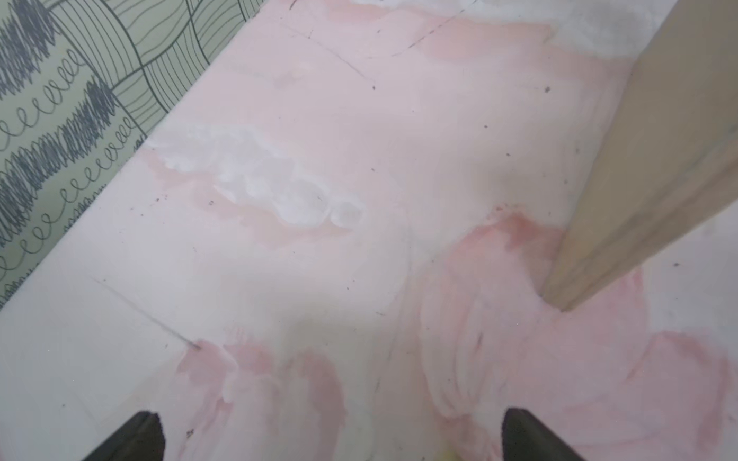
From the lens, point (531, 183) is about 18.3cm away.
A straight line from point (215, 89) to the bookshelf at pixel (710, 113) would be 24.1cm long.
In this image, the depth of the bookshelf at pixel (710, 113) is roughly 8.6cm.
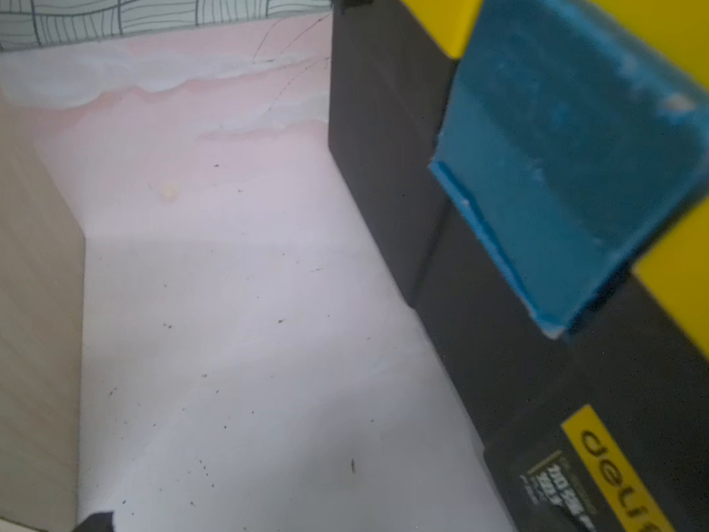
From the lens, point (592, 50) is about 8.9cm away.
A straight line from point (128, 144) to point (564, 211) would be 28.1cm long.
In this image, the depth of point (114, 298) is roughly 22.0cm.
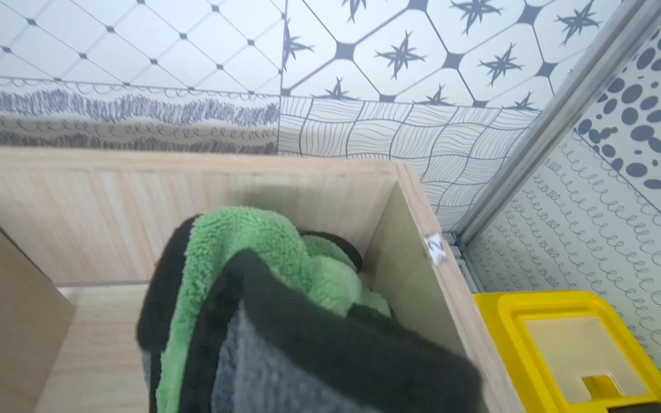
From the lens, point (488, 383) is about 10.0cm away.
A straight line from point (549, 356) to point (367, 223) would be 27.5cm long.
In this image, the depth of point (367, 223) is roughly 17.4cm.
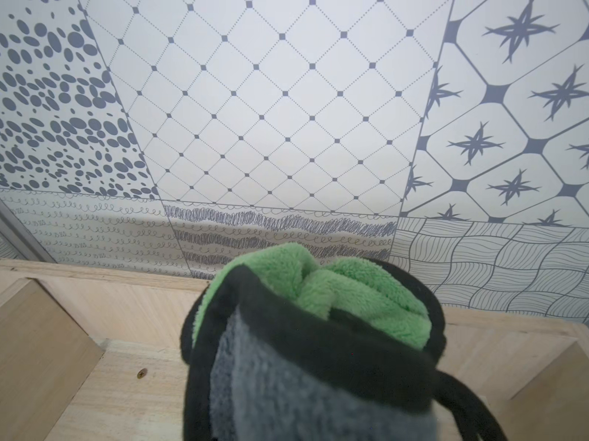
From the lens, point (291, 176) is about 37.8cm away.
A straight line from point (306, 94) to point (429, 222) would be 25.8cm long.
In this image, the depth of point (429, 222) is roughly 38.3cm.
